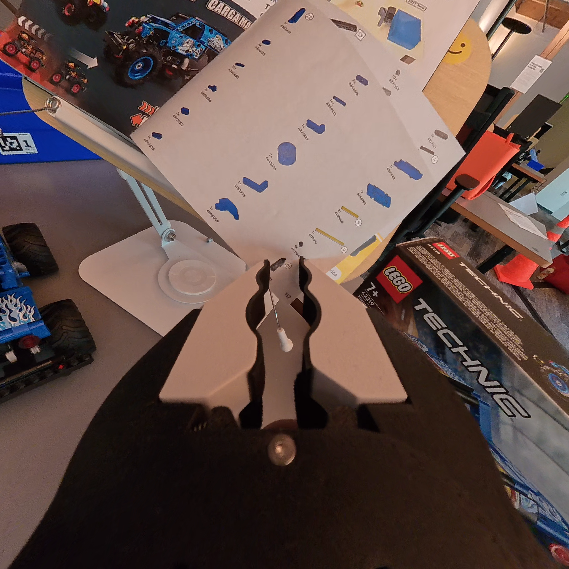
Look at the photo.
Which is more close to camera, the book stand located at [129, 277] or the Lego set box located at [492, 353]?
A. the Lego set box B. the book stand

A

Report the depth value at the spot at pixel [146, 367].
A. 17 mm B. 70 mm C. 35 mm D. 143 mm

B

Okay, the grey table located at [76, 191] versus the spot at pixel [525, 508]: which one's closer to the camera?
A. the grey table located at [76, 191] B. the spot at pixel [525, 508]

B

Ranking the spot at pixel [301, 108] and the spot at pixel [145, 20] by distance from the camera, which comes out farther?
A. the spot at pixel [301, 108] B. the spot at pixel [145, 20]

B

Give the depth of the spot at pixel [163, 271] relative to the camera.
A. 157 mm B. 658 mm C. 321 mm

C

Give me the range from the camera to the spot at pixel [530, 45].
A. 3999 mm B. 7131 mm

A

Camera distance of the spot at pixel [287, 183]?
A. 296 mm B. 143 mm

B

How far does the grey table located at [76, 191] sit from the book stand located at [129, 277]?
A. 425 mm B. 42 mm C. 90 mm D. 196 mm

D

